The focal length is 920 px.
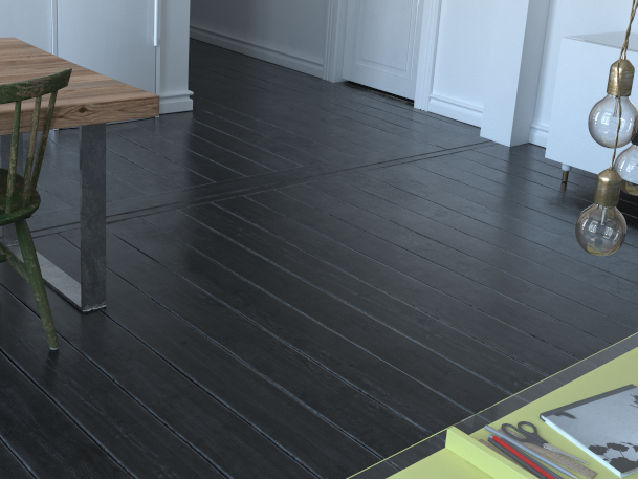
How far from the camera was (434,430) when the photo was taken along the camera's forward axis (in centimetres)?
246

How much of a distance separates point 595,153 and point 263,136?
178 centimetres

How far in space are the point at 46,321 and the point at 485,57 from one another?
138 inches

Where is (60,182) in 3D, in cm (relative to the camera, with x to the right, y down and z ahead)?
(-113, -25, 411)

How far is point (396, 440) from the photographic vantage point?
7.93 ft

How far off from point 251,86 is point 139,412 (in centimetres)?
399

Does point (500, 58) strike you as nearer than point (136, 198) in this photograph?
No

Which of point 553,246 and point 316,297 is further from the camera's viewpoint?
point 553,246

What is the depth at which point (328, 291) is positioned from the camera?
10.6 feet

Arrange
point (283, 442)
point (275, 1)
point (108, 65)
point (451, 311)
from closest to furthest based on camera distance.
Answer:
point (283, 442) → point (451, 311) → point (108, 65) → point (275, 1)

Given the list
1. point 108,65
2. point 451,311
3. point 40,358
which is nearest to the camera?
point 40,358

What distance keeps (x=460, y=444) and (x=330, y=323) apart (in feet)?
20.9

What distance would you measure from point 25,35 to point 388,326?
2662mm

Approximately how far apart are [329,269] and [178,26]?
94.9 inches

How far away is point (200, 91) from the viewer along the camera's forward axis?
5938 millimetres

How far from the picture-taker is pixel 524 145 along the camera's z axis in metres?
5.25

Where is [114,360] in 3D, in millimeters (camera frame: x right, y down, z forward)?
(-584, 342, 2720)

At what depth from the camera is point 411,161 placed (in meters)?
4.78

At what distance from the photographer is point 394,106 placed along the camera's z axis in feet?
19.5

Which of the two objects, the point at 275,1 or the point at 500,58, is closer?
the point at 500,58

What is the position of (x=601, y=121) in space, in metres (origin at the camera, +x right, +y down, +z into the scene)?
(0.41, -0.17, 1.32)

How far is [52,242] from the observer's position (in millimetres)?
3491

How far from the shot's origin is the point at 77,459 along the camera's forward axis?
2276mm
